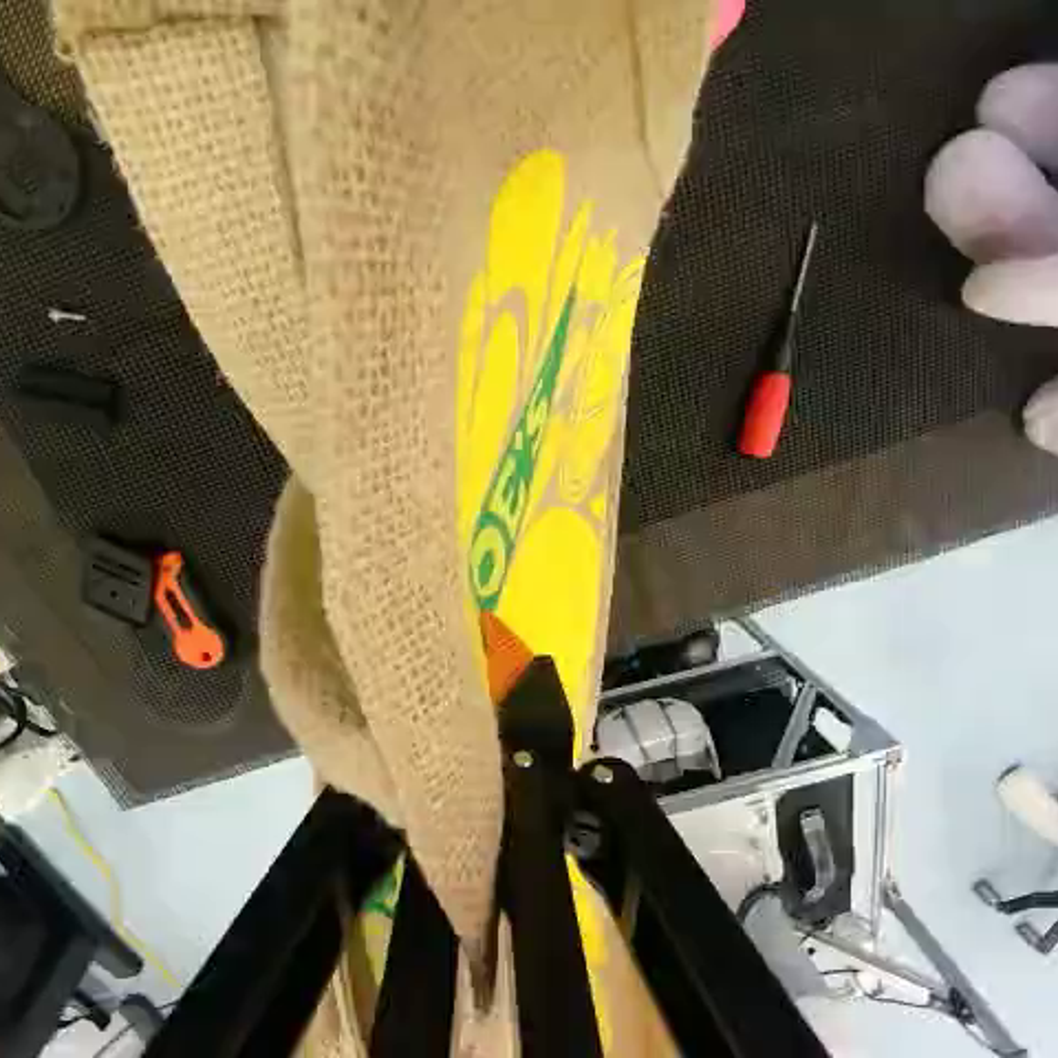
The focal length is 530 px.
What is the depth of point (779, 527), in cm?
46.4
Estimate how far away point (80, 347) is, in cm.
37.4
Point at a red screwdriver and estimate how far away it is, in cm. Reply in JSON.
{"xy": [772, 397], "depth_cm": 40.0}
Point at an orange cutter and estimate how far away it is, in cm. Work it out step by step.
Pixel: (186, 613)
Endpoints: (154, 561), (207, 668)
Apparent size = sqrt((207 - 154)^2 + (668 - 561)^2) = 119 px
Actual size ≈ 9.9 cm
Distance from the camera = focal length * actual size / apparent size = 530 * 9.9 / 119 = 44.1 cm
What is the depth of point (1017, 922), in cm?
170.4
